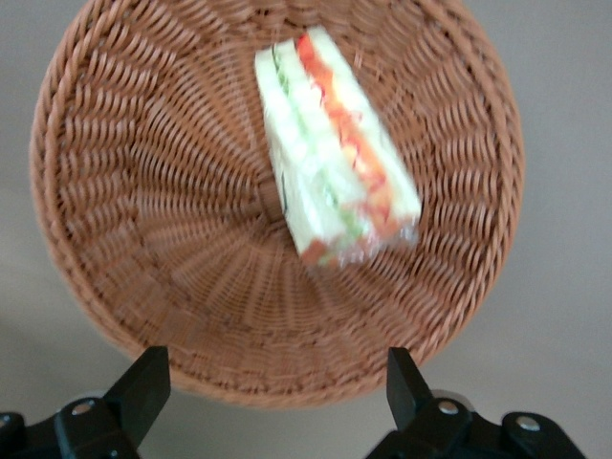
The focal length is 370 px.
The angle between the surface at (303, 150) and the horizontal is 48 degrees.
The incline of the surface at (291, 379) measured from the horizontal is 58 degrees.
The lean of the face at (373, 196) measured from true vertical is 60 degrees.
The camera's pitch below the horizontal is 75 degrees.
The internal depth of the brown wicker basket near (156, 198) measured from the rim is 1.8 in.
